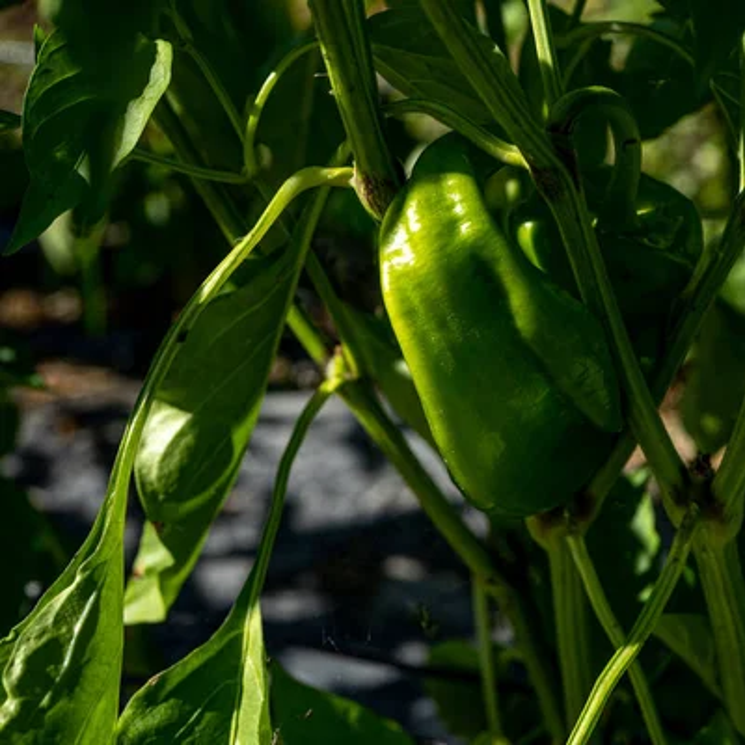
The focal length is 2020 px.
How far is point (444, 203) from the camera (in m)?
0.514
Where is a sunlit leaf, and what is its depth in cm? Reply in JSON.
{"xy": [203, 431], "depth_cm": 60.9}
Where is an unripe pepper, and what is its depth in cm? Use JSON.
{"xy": [492, 343], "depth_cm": 51.9}
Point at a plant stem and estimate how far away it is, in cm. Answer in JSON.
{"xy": [459, 542], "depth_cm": 67.8}
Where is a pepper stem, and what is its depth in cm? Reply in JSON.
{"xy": [621, 146], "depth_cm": 56.1}
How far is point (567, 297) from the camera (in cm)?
52.6
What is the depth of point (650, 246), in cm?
58.2
